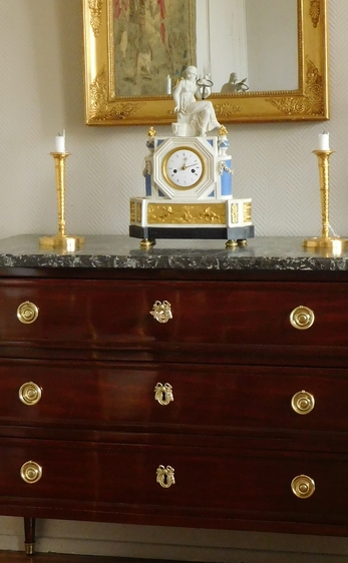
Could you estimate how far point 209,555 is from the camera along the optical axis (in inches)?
119

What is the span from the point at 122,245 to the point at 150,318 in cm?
33

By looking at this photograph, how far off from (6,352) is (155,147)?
0.72m

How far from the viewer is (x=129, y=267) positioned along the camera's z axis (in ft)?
7.90

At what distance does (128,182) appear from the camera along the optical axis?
301 cm

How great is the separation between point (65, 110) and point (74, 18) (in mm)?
308

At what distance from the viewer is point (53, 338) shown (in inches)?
98.5

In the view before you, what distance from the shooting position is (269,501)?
7.96 ft

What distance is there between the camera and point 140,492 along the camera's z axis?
2503mm

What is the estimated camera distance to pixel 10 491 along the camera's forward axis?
102 inches

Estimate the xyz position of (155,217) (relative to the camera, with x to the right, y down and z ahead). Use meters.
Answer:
(-0.05, -0.18, 2.59)

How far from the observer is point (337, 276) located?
7.54 ft

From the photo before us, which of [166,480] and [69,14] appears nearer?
[166,480]

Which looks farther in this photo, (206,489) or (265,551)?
(265,551)

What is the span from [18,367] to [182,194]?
2.17 feet

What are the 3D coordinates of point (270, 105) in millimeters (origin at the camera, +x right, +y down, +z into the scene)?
(304, -555, 2827)

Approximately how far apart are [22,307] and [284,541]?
46.9 inches

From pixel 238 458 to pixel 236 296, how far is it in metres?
0.43

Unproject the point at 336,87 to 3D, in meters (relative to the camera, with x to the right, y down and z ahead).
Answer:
(0.51, -0.61, 2.82)

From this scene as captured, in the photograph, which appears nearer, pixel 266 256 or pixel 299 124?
pixel 266 256

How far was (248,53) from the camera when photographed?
111 inches
